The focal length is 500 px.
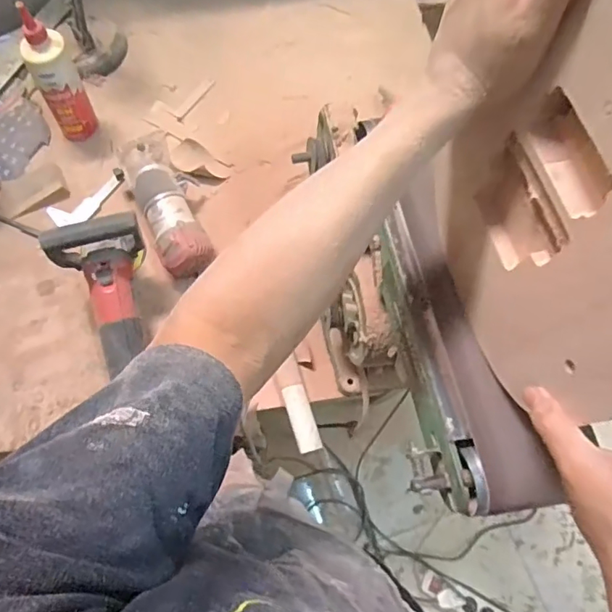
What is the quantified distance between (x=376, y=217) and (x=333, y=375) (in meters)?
0.409

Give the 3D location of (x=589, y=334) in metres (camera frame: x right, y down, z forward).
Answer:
(0.175, 0.017, 0.348)

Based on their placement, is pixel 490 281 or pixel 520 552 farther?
pixel 520 552

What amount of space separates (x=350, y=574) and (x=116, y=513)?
275mm

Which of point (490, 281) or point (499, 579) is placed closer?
point (490, 281)

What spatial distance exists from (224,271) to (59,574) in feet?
0.619

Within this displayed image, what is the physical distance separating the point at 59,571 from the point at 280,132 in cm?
79.4

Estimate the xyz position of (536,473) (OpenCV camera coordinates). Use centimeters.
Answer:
(18.0, 13.4, 44.1)

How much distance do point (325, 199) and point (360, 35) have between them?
0.694 metres

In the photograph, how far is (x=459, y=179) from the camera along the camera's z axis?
17.62 inches

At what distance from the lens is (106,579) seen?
17.8cm

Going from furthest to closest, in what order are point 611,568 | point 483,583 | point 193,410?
point 483,583 > point 611,568 > point 193,410

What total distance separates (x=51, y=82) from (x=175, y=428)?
2.187 feet

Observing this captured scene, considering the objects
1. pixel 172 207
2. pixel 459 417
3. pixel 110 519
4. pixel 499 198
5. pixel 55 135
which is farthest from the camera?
pixel 55 135

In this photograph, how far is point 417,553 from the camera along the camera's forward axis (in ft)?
4.352

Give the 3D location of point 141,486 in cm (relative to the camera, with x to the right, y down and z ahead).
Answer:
(-7.2, 7.7, 20.7)

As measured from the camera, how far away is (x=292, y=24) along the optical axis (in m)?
0.897

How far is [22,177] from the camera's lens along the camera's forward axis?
77.1 centimetres

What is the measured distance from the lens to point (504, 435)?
45.5cm

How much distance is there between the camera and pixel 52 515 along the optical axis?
18.6 cm

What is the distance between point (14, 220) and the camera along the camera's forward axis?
29.35 inches

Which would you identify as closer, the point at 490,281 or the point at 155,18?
the point at 490,281

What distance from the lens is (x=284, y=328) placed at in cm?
32.4
